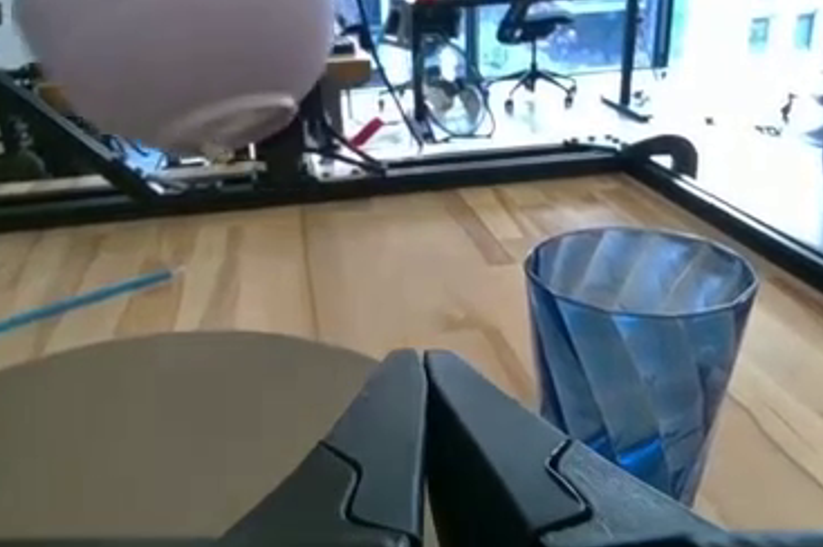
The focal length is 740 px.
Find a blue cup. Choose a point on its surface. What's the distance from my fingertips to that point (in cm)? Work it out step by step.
Where the fingertips would meet: at (436, 389), depth: about 10.9 cm
Blue cup: at (642, 292), depth: about 31.5 cm
Ahead = object depth - fingertip depth = 31.5 - 10.9 = 20.6 cm
Right of the fingertips: about 10.9 cm
Down from the fingertips: about -0.6 cm
Straight-line distance = sqrt(ahead^2 + right^2 + down^2) = sqrt(20.6^2 + 10.9^2 + (-0.6)^2) = 23.3 cm
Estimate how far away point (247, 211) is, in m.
0.733
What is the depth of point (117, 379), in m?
0.455
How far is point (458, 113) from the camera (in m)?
3.902
